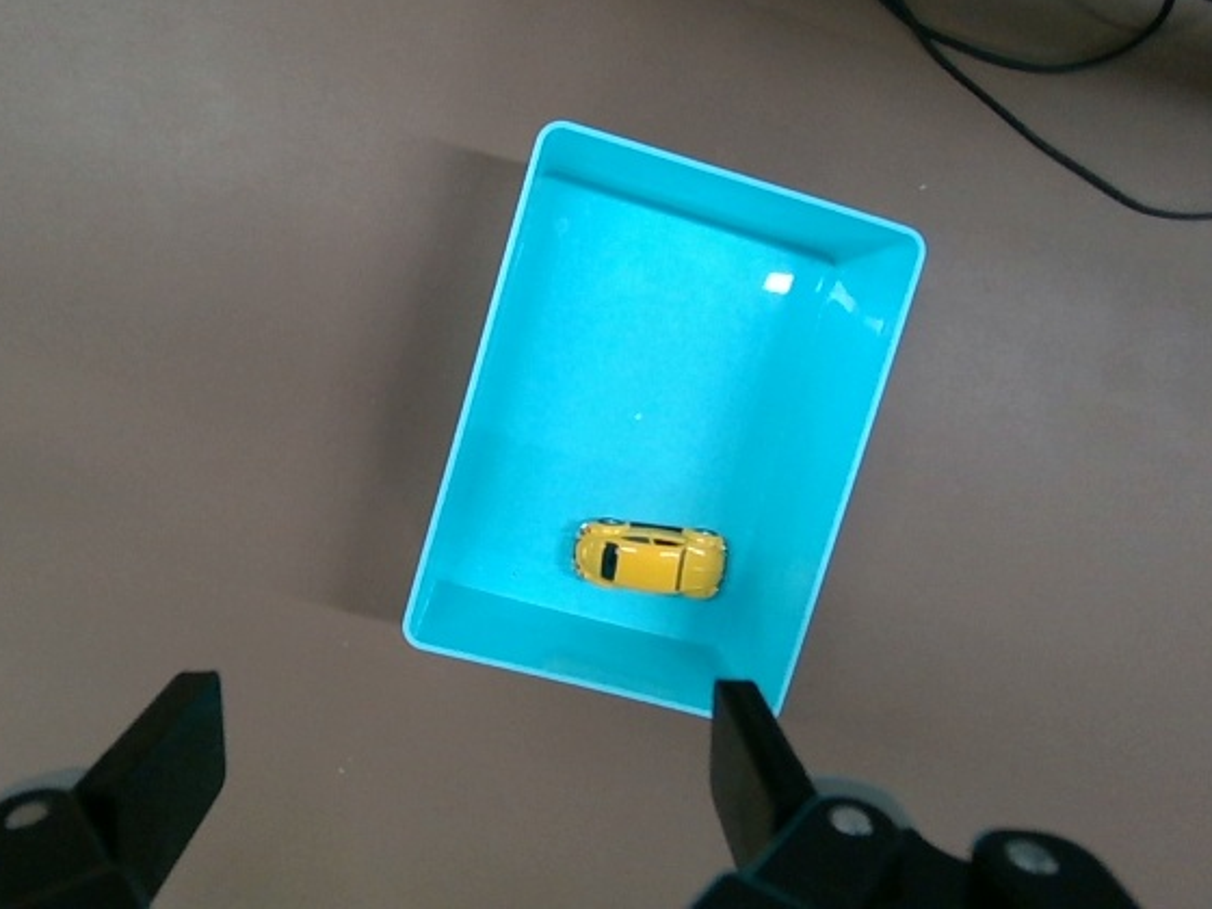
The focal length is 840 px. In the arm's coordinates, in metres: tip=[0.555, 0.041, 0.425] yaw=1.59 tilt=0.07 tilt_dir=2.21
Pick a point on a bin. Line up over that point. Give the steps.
Bin: pixel (481, 433)
Where the gripper would land: (472, 434)
Gap right in the picture ≈ 0.006 m
Gap up in the picture ≈ 0.000 m
Picture right, in the arm's axes = (cos(yaw), sin(yaw)) = (cos(1.59), sin(1.59)) = (-0.019, 1.000)
Picture up, in the arm's axes = (-sin(yaw), cos(yaw)) = (-1.000, -0.019)
Move = gap right × picture right + gap up × picture up = 0.006 × (-0.019, 1.000) + 0.000 × (-1.000, -0.019) = (0.000, 0.006) m
Goal = tip + move = (0.555, 0.041) + (0.000, 0.006) = (0.555, 0.047) m
Length of the move = √(0.000² + 0.006²) = 0.006 m
Lined up before the move (within 0.02 m)? 0.006 < 0.02, so yes
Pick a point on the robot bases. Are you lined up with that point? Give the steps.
Robot bases: pixel (16, 849)
Where the gripper would land: (472, 434)
Gap right in the picture ≈ -0.055 m
Gap up in the picture ≈ 0.011 m (as if seen from straight overhead; perspective puts the point's pixel below the landing spot)
Picture right, in the arm's axes = (cos(yaw), sin(yaw)) = (cos(1.59), sin(1.59)) = (-0.019, 1.000)
Picture up, in the arm's axes = (-sin(yaw), cos(yaw)) = (-1.000, -0.019)
Move = gap right × picture right + gap up × picture up = -0.055 × (-0.019, 1.000) + 0.011 × (-1.000, -0.019) = (-0.010, -0.055) m
Goal = tip + move = (0.555, 0.041) + (-0.010, -0.055) = (0.545, -0.014) m
Length of the move = √((-0.010)² + (-0.055)²) = 0.056 m
Lined up (within 0.02 m)? 0.056 ≥ 0.02, so no
